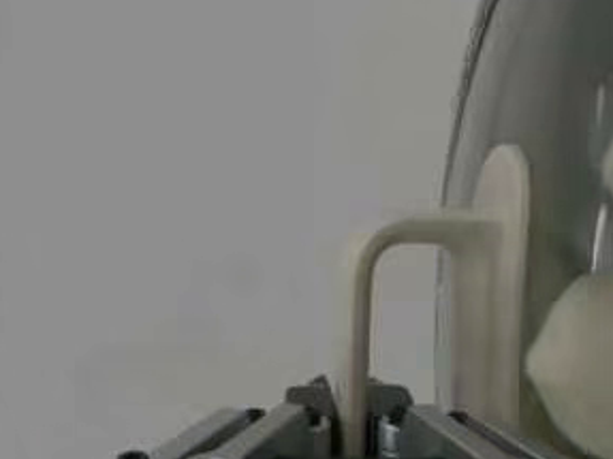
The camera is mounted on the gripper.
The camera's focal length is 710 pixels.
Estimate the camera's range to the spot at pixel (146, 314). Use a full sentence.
Along the camera's viewing axis, the spot at pixel (146, 314) is 50.1 cm out.
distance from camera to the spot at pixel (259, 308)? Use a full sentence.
Along the camera's viewing axis, the spot at pixel (259, 308) is 50.4 cm out.
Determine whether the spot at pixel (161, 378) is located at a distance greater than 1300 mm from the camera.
no
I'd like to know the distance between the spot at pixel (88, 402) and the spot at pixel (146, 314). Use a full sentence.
The vector from the spot at pixel (88, 402) to the spot at pixel (146, 314) has a length of 7.4 cm.
